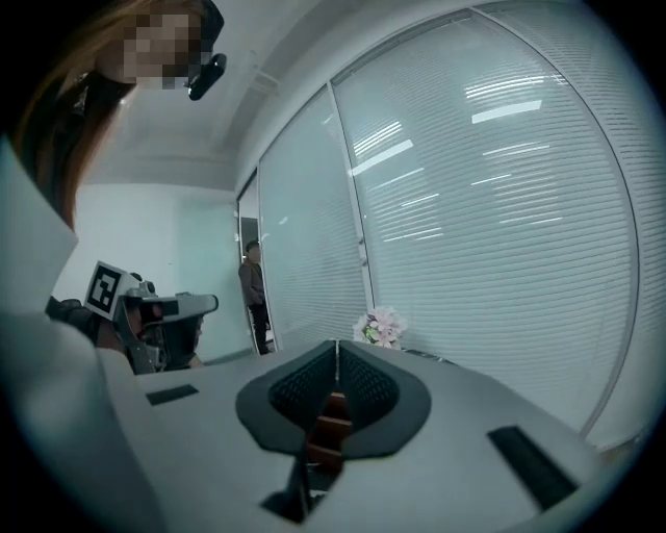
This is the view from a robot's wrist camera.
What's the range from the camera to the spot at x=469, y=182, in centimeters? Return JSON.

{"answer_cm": 38.9}

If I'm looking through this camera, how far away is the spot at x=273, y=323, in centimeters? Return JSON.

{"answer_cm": 142.4}

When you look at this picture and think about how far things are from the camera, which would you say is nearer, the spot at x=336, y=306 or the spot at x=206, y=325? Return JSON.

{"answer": "spot at x=336, y=306"}

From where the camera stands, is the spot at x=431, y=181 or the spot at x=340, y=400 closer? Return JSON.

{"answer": "spot at x=340, y=400"}

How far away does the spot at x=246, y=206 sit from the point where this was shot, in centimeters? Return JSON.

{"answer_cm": 219.2}

